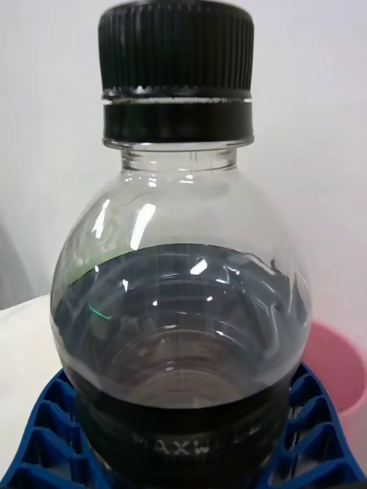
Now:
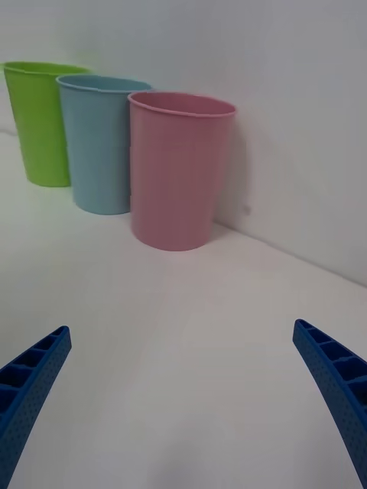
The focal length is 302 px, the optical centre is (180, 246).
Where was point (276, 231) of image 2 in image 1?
out of view
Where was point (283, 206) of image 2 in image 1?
out of view
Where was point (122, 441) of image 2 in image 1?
out of view
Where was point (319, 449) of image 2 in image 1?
out of view
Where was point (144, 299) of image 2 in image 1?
out of view
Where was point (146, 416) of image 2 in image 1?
out of view
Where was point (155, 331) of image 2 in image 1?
out of view
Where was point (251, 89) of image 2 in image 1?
out of view
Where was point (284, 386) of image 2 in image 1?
out of view
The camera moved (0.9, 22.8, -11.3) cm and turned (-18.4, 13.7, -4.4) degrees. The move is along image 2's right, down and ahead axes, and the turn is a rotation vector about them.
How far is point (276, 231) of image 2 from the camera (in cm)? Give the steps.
Same point in image 1: out of view, so can't triangulate
Estimated depth ≈ 54.2 cm
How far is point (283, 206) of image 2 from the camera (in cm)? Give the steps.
Same point in image 1: out of view, so can't triangulate
Estimated depth ≈ 51.6 cm
